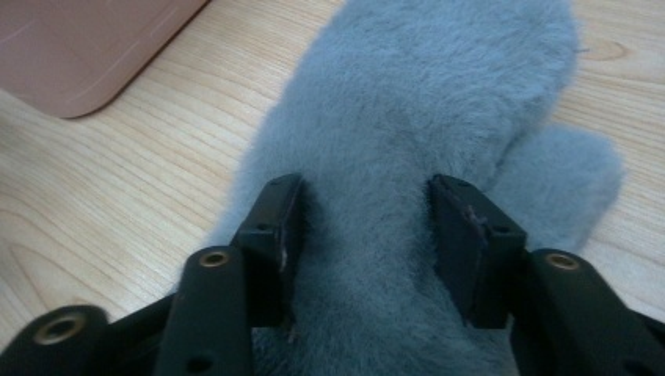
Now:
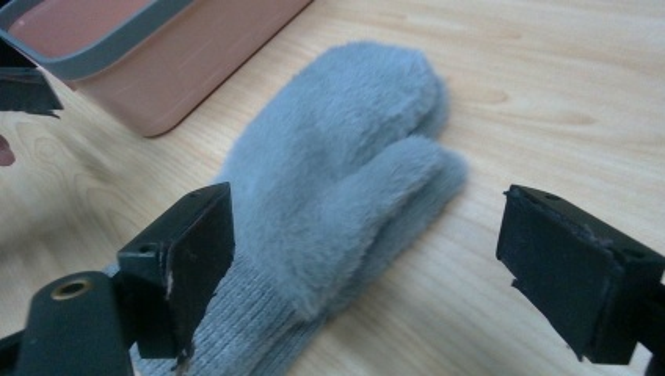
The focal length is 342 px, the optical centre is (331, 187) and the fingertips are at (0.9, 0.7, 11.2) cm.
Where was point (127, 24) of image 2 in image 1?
out of view
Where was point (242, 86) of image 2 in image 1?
[212, 36]
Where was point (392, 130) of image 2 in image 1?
[527, 123]
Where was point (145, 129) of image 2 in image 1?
[62, 105]
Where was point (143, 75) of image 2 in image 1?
[43, 14]
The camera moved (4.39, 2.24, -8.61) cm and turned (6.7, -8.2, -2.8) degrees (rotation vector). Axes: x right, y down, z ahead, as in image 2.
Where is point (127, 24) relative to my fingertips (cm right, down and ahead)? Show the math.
Same point in image 1: out of view, so can't triangulate
Estimated depth: about 22.8 cm
Right of the camera: about -13.8 cm
Down from the camera: about -11.0 cm
Offset = (right, down, depth) - fingertips = (-13.8, -11.0, 22.8) - (0.9, 0.7, 11.2) = (-14.7, -11.7, 11.6) cm
Between the fingers? no
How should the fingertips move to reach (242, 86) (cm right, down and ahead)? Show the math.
Same point in image 1: (212, 36)
Lens distortion: small
Corrected for the turn = (212, 36) rotated by (-6.7, 8.2, 2.8) degrees = (274, 82)
Disparity in x = 274 - 242 = 32 px
Pixels from centre = 274 - 331 = -57 px
Depth = (focal length * move right - pixels from centre * move ahead) / disparity = (342 * 4.39 - (-57) * (-8.61)) / 32 = (1501.38 - 490.77) / 32 = 1010.61 / 32 = 31.6 cm
Right of the camera = (x - centre x) * depth / focal length = (242 - 331) * 31.6 / 342 = -8.2 cm
Down from the camera = (y - centre y) * depth / focal length = (86 - 187) * 31.6 / 342 = -9.3 cm
Offset = (right, down, depth) - fingertips = (-8.2, -9.3, 31.6) - (0.9, 0.7, 11.2) = (-9.1, -10.0, 20.4) cm
Between the fingers? no
